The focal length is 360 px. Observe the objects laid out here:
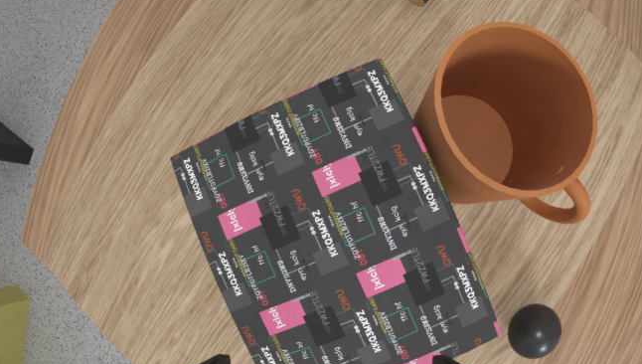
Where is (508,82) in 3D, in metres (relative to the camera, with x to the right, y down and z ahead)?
(0.121, -0.067, 0.206)

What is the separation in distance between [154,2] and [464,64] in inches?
11.96

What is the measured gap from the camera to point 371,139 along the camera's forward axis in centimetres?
17.3

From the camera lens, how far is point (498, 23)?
5.86 inches

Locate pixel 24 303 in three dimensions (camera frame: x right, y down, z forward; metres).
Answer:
(-1.188, 0.455, 1.019)

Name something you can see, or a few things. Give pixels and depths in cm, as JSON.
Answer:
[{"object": "box", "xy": [335, 242], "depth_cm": 17.1}, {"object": "ball", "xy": [535, 331], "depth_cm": 20.0}, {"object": "mug", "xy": [510, 120], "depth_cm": 24.0}]

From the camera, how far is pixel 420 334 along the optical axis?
0.161m

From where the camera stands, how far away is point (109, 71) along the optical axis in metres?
0.309

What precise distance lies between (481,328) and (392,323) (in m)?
0.047

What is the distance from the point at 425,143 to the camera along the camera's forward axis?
187 mm

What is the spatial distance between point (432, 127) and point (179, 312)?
0.247 m

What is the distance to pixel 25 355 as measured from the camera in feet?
3.423

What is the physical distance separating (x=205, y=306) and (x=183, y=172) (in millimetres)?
139

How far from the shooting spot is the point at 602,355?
22.5 cm

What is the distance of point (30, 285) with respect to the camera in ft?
3.466
